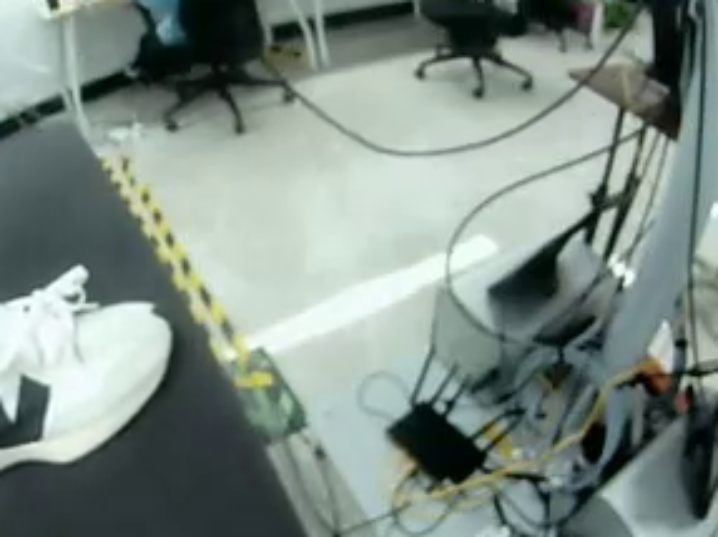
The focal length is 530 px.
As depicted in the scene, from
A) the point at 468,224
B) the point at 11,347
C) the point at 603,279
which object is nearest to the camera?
the point at 11,347

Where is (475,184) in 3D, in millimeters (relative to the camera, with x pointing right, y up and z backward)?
(485, 345, -2116)

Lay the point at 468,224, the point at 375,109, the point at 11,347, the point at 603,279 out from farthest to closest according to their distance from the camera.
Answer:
the point at 375,109 → the point at 468,224 → the point at 603,279 → the point at 11,347

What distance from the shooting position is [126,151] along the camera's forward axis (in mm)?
2373

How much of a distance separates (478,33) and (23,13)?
99.64 inches

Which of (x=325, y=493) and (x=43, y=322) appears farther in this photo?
(x=325, y=493)

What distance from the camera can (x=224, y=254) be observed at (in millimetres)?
1756

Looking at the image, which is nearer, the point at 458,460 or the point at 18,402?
the point at 18,402

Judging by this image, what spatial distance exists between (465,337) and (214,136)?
1784 millimetres

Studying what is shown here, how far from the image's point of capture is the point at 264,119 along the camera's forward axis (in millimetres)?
2546

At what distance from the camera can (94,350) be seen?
37.7 cm

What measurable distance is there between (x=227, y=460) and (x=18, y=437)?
16.7cm

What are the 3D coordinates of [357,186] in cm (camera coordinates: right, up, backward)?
(0.5, 31.8, -207.6)

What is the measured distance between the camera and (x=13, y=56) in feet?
8.207

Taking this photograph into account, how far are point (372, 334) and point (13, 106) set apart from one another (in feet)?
8.786

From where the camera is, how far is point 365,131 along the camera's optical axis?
2429 mm

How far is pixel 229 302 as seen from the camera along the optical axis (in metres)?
1.583

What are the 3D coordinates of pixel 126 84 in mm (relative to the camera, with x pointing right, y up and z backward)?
(-1420, 1274, -3119)

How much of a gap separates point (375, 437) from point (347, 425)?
7.3 centimetres

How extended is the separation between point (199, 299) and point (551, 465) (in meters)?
1.091

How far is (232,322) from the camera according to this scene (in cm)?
151.7

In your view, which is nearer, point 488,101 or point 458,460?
point 458,460

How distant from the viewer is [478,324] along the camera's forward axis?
1.049 m
